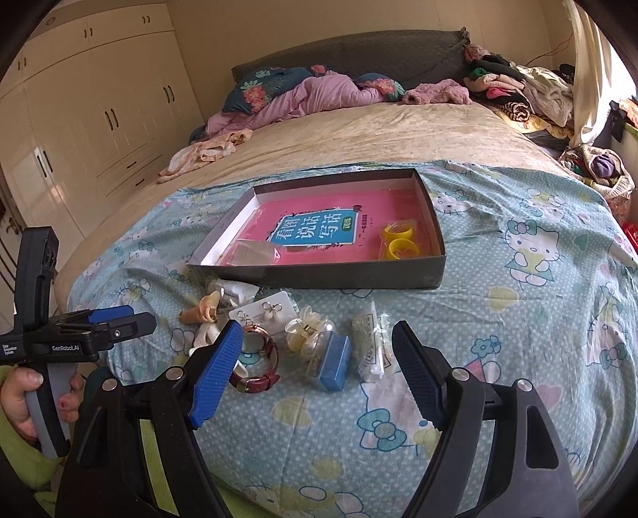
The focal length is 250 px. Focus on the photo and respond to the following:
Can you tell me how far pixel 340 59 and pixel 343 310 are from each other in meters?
2.093

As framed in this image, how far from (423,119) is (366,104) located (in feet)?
2.031

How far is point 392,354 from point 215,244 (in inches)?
11.17

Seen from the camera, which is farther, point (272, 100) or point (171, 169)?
point (272, 100)

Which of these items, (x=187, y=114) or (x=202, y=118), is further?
(x=202, y=118)

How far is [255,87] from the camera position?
3.832 feet

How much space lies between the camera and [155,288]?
1.072 feet

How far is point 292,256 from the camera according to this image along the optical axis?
30.6 cm

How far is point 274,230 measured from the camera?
0.363 m

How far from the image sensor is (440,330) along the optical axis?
0.190 m

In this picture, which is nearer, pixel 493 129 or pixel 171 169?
pixel 493 129

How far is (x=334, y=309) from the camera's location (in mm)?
237

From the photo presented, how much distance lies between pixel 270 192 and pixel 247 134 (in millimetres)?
921

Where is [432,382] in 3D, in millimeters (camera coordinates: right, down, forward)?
(40, 42, 70)

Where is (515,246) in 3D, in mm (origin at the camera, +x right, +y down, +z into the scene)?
(239, -19, 223)

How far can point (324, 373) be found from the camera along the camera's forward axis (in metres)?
0.167

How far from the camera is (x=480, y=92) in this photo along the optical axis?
1.049 meters

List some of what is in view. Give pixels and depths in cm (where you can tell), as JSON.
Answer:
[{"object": "wardrobe", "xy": [80, 120]}, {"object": "dark shallow box", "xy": [331, 275], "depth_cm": 23.7}, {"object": "earring card", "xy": [265, 313], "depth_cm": 22.9}, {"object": "blue box", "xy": [333, 361], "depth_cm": 17.5}, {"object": "pink quilt", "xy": [315, 98], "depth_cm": 124.9}, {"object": "grey headboard", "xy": [359, 56], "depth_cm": 141.1}]
